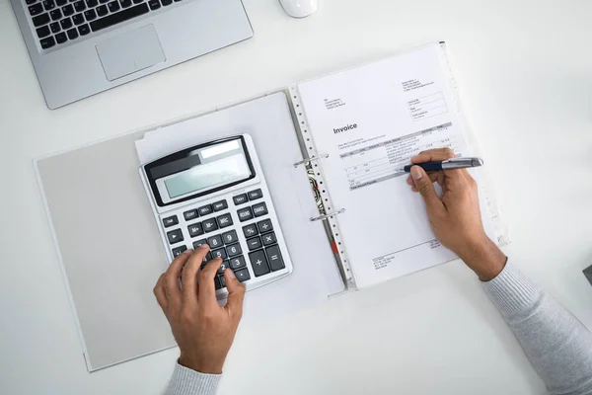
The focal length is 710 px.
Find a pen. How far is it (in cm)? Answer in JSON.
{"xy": [447, 164], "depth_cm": 92.0}
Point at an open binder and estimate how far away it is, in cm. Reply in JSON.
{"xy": [284, 166], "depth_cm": 97.0}
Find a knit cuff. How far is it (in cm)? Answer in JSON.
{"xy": [512, 291], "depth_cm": 93.9}
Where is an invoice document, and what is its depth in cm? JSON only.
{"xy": [379, 153], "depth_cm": 95.7}
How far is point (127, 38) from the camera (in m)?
0.971
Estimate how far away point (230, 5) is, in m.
0.969
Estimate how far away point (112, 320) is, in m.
0.979
